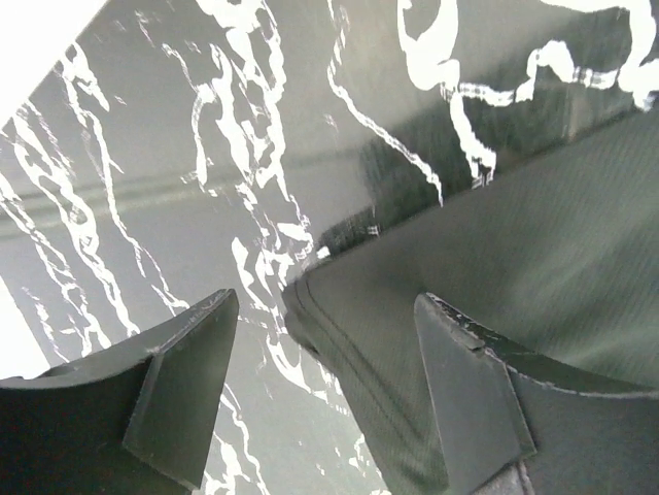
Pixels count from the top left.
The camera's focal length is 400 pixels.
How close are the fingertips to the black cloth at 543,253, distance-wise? About 7.8 cm
